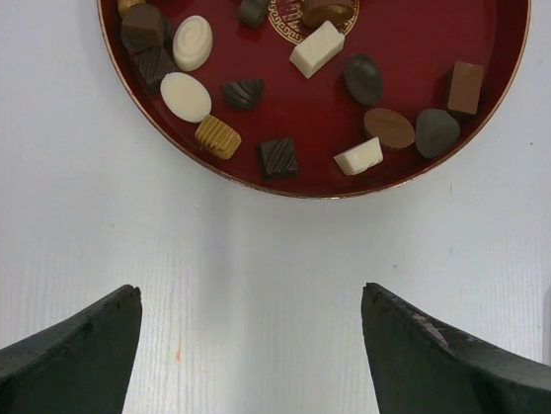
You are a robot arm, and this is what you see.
Is the horizontal gap from the red plate at (419, 35) to the right edge bigger than half the image width?
No.
If the red plate at (419, 35) were dragged vertically to the bottom of the photo, would the bottom-right quarter contain it?
Yes.
